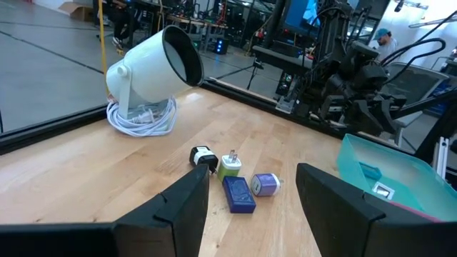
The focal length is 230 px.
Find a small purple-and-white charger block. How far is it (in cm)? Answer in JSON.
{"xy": [265, 184], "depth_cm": 35.3}
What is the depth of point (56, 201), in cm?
26.1
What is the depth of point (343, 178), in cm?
47.1
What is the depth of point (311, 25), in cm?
116.1
